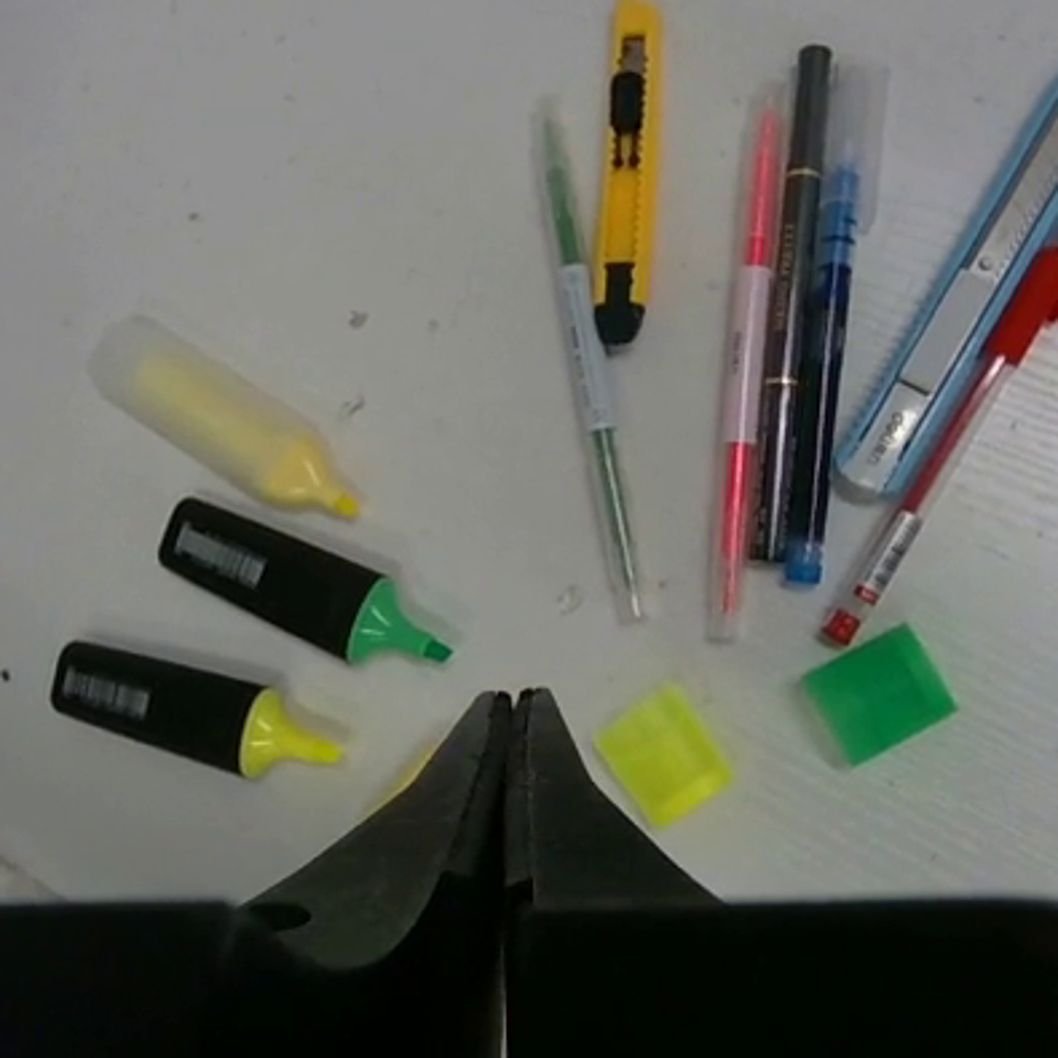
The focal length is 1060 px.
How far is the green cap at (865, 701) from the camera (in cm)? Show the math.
Physical span: about 2.9 cm
Edge pixels: (828, 722), (931, 665)
Apparent span = sqrt((931 - 828)^2 + (722 - 665)^2) = 118 px
Distance from the camera = focal length * physical span / apparent span = 1060 * 2.9 / 118 = 26.1 cm
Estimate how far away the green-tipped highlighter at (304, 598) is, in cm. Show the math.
Physical span: about 2.6 cm
Edge pixels: (289, 629), (329, 550)
Apparent span = sqrt((329 - 289)^2 + (629 - 550)^2) = 89 px
Distance from the camera = focal length * physical span / apparent span = 1060 * 2.6 / 89 = 31.0 cm
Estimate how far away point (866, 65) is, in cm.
28.8
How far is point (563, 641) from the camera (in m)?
0.299
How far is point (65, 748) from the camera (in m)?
0.339
